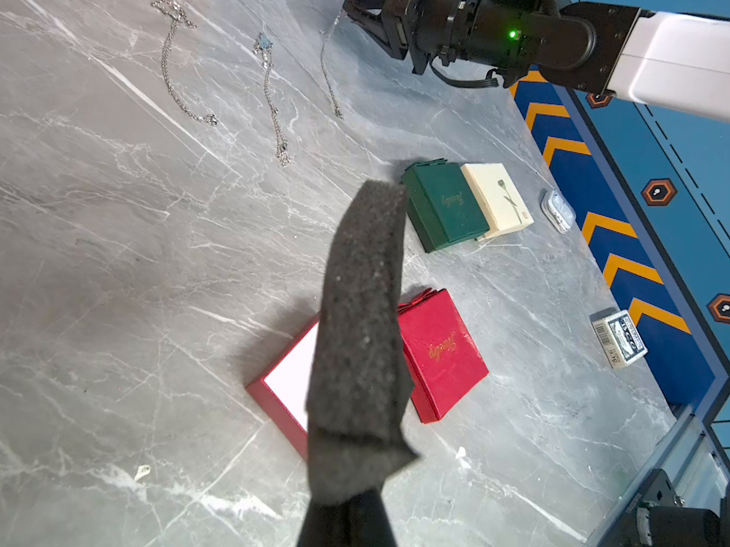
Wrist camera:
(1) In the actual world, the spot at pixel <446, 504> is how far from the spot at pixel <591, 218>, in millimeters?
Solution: roughly 618 millimeters
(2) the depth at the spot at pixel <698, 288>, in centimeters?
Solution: roughly 62.2 centimeters
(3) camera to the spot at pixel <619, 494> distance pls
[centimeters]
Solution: roughly 44.4 centimeters
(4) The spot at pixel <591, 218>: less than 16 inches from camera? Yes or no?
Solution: no
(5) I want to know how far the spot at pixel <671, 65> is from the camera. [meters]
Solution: roughly 0.274 meters
